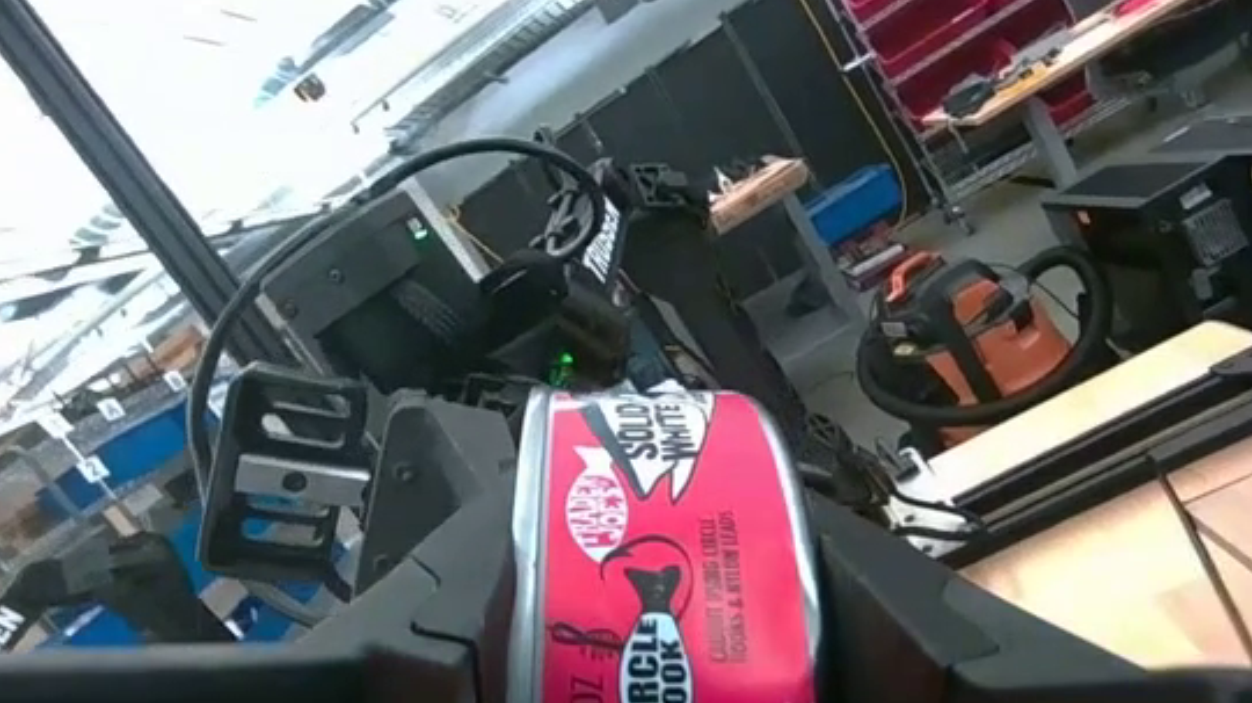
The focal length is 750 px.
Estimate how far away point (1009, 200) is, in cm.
364.5
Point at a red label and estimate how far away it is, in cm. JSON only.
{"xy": [675, 699], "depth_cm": 7.4}
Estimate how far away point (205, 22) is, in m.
3.695
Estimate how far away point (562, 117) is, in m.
4.367
